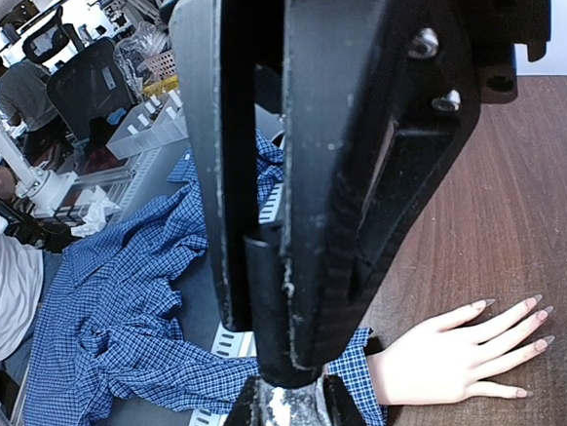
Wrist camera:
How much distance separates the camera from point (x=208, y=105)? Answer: 61 mm
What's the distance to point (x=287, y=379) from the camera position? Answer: 66 mm
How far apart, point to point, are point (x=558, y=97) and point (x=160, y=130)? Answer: 806 mm
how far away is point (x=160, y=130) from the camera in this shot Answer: 711 mm
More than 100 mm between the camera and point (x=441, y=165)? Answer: No
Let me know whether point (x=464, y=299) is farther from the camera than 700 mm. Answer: No
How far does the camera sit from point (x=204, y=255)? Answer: 479 mm
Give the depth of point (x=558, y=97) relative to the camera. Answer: 393 mm
